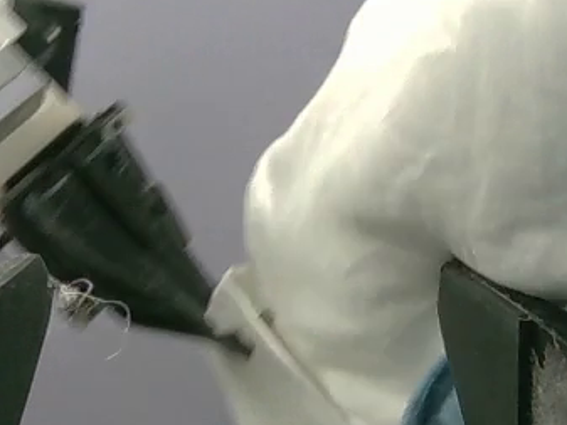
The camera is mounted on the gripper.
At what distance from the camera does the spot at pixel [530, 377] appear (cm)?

9.5

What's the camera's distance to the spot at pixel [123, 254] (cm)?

32.7

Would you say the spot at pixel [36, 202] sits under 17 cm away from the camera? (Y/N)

N

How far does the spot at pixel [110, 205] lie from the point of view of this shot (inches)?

12.8

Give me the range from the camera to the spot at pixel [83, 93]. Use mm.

665

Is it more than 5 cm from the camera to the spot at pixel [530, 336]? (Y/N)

Y

